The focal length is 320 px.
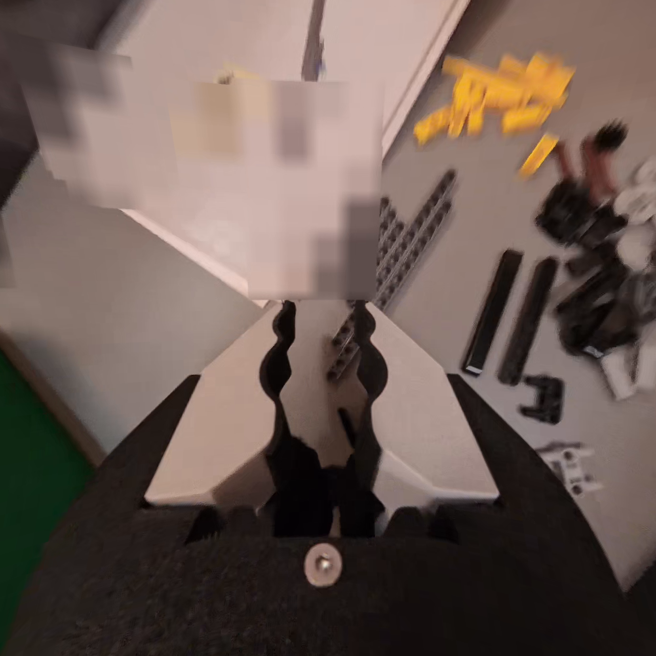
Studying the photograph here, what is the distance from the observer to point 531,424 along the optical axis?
163 mm

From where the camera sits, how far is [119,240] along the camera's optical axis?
207mm

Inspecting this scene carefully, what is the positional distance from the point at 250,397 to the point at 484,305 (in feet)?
0.468

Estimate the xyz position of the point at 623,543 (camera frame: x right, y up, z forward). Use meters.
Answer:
(0.143, -0.105, 0.149)

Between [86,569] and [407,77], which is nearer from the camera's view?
[86,569]

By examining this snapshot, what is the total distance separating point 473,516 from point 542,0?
287mm

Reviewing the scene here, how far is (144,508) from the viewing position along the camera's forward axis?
0.059 metres

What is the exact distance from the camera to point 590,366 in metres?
0.164

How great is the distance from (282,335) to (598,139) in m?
0.199

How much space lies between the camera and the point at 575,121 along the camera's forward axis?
7.33 inches

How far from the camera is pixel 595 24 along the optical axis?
0.194 m

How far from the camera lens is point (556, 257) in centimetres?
17.5

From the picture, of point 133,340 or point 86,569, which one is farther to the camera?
point 133,340

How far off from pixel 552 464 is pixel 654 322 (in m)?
0.089

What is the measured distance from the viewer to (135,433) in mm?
75

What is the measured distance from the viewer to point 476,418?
8.0 cm

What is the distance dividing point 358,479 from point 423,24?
25.6cm

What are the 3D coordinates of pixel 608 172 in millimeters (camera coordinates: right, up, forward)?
(149, 81, 175)

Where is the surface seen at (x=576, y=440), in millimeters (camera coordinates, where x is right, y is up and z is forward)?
(126, -58, 160)
